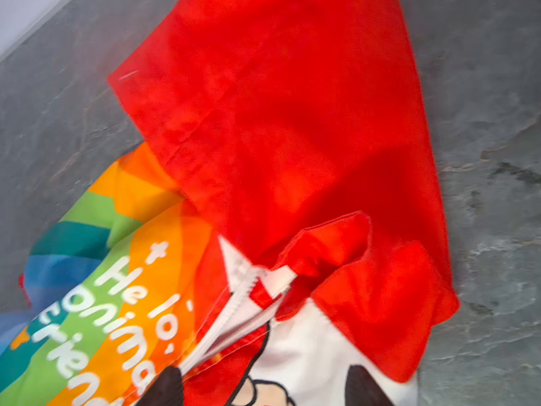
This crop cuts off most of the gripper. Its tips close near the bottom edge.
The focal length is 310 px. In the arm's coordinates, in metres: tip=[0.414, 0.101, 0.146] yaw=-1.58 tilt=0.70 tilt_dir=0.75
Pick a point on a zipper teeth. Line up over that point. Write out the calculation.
Zipper teeth: pixel (253, 275)
Where the gripper would land: (345, 302)
Gap right in the picture ≈ -0.053 m
Gap up in the picture ≈ 0.013 m
Picture right, in the arm's axes = (cos(yaw), sin(yaw)) = (cos(-1.58), sin(-1.58)) = (-0.009, -1.000)
Picture up, in the arm's axes = (-sin(yaw), cos(yaw)) = (1.000, -0.009)
Move = gap right × picture right + gap up × picture up = -0.053 × (-0.009, -1.000) + 0.013 × (1.000, -0.009) = (0.013, 0.053) m
Target = tip + move = (0.414, 0.101) + (0.013, 0.053) = (0.427, 0.154) m
Distance to move = √(0.013² + 0.053²) = 0.055 m
Lined up to begin with (within 0.02 m)? 0.055 ≥ 0.02, so no
